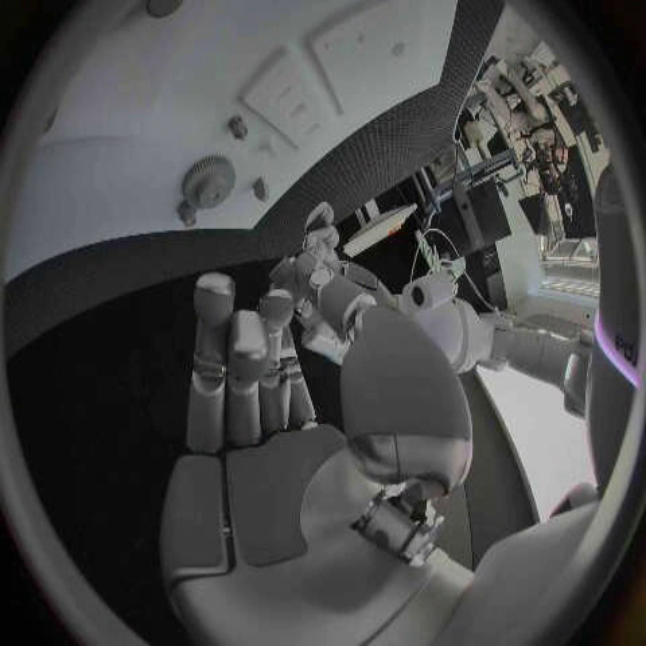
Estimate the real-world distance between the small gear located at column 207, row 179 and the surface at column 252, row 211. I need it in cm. About 14.1 cm.
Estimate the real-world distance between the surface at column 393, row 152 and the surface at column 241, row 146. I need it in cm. About 34.1 cm.
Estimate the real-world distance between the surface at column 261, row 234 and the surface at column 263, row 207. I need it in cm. About 10.7 cm.
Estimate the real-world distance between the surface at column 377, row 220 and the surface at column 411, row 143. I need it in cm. About 94.0 cm.
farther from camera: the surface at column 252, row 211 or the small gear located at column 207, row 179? The surface at column 252, row 211.
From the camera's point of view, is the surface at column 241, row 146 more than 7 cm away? Yes.
